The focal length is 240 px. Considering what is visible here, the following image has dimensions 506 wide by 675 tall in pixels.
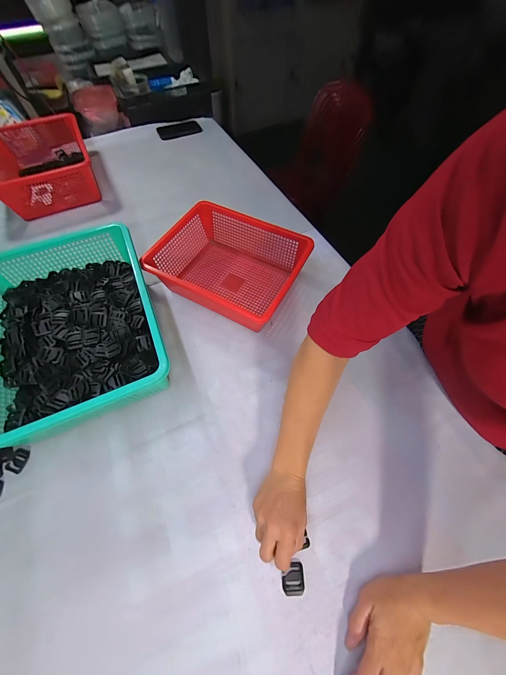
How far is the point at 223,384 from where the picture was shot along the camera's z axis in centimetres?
47.9

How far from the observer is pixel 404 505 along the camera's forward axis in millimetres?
378

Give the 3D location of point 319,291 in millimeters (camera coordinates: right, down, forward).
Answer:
(157, -109, 575)

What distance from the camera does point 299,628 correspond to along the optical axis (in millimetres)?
319

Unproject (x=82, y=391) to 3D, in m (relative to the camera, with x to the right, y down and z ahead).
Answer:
(-0.283, 0.090, 0.404)

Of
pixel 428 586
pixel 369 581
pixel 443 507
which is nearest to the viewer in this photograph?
pixel 428 586

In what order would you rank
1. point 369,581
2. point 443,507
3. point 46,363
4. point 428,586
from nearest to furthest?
point 428,586 < point 369,581 < point 443,507 < point 46,363

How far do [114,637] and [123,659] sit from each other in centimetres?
2.5

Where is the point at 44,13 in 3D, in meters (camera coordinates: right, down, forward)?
(-0.811, -1.260, 0.946)

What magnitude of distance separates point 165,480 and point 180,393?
145 millimetres

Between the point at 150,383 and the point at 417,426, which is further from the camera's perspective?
the point at 417,426

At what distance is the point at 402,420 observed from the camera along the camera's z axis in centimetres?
44.1

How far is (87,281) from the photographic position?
0.516 metres

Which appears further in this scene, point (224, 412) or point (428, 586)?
point (224, 412)

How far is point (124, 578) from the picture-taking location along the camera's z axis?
347 mm

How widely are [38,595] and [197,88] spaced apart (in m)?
1.426

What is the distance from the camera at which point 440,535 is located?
0.360m

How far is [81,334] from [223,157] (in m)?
0.753

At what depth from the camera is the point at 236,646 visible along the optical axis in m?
0.311

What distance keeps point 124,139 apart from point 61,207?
0.387 m

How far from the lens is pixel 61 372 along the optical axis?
0.423 meters

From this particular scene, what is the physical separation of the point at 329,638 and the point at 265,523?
160 mm
